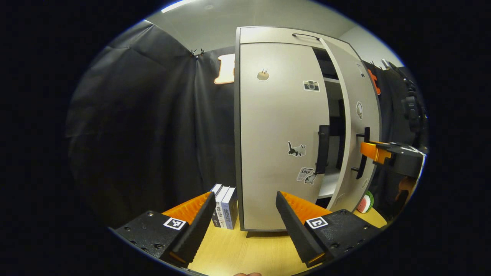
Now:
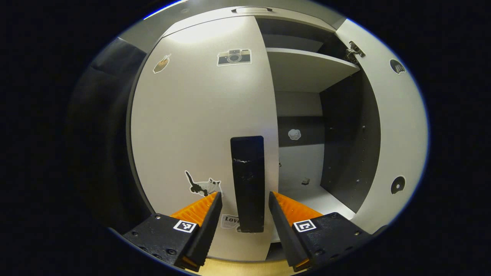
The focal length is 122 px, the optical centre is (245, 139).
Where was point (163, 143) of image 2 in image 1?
[275, 127]
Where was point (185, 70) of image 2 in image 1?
[286, 87]
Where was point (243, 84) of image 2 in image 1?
[317, 103]
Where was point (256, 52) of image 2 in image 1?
[320, 84]
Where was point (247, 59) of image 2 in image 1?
[317, 89]
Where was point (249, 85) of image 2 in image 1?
[319, 104]
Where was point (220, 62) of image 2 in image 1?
[305, 87]
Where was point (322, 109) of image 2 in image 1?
[339, 112]
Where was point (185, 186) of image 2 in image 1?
[285, 151]
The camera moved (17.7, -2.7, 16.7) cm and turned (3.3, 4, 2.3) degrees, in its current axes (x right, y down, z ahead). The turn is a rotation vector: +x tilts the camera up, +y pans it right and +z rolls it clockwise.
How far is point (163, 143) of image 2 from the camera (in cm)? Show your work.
Match in image 1: (275, 127)
Lens distortion: too large to triangulate
Estimated depth ≈ 15.2 cm
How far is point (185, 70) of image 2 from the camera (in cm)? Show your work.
Match in image 1: (286, 87)
Lens distortion: too large to triangulate
Estimated depth ≈ 14.4 cm
